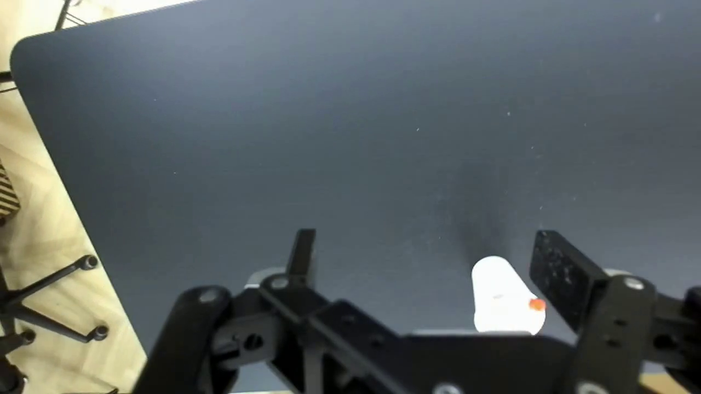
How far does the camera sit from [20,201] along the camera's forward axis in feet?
5.473

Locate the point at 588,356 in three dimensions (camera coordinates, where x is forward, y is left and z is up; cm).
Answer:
(7.8, -4.6, -3.1)

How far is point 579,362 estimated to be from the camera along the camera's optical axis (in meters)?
0.076

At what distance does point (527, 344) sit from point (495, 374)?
14 millimetres

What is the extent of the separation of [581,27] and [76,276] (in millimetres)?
2074

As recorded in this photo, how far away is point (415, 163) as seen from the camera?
578 millimetres

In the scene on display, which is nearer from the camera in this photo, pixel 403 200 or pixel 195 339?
pixel 195 339

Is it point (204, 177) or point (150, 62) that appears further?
point (204, 177)

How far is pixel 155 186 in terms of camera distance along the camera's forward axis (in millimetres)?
642

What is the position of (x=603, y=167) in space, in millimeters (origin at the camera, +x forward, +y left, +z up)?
(553, -345, 43)

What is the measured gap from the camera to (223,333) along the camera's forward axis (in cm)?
10.2

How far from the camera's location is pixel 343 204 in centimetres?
61.7

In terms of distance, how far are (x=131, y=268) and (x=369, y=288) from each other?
42.5 cm

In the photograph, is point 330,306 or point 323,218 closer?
point 330,306

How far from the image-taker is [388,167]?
0.586 metres

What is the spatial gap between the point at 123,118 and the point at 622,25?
26.90 inches

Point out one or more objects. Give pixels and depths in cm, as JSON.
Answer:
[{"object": "cup", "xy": [500, 295], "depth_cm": 54.7}]

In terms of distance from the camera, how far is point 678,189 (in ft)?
1.819
